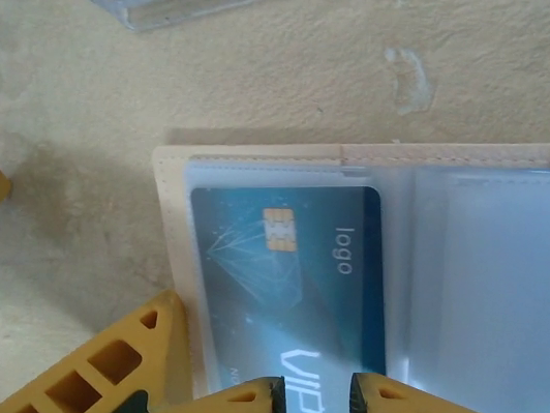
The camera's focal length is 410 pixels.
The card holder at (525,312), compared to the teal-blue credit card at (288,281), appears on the right side in the image.
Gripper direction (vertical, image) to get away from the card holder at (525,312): down.
